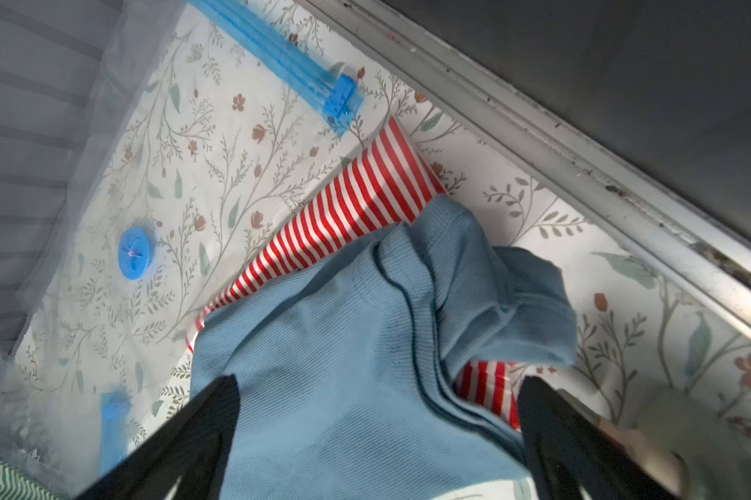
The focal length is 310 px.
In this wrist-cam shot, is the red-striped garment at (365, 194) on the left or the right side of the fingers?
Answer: Left
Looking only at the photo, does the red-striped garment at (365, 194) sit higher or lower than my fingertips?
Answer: Higher
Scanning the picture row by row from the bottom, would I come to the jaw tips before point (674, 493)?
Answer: No
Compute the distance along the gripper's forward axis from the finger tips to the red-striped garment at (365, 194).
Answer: 0.14 metres
